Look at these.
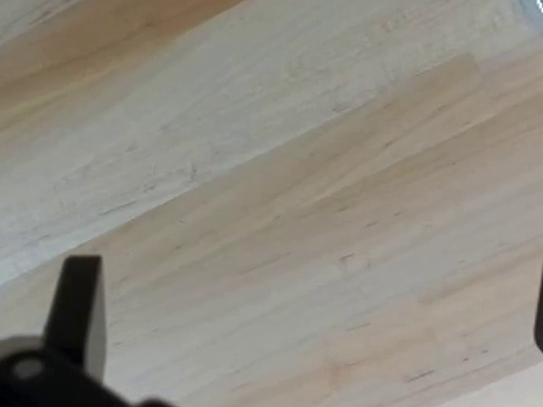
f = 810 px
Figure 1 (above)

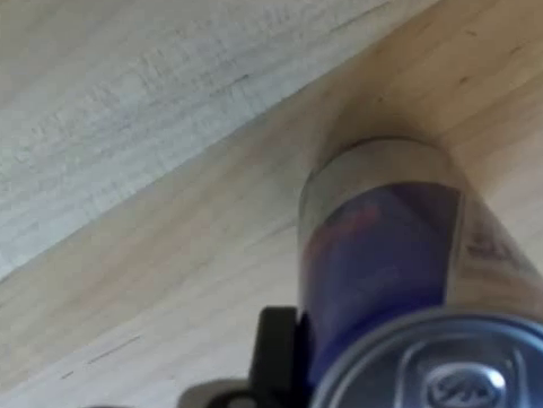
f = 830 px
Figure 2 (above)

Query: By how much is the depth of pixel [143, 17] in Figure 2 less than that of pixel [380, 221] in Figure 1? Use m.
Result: 0.16 meters
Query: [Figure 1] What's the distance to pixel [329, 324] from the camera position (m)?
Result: About 0.41 meters
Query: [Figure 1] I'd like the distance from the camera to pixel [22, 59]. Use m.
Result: About 0.34 meters
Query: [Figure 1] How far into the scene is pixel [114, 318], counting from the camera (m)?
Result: About 0.39 meters
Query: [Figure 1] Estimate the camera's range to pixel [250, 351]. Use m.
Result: About 0.41 meters
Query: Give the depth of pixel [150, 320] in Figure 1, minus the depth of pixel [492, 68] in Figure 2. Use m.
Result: 0.16 meters
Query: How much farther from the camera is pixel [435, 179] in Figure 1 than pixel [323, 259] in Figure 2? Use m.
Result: 0.21 meters
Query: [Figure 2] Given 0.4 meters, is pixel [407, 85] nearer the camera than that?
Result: Yes
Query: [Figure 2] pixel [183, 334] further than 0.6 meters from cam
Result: No
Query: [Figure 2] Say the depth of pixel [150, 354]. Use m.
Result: About 0.26 meters
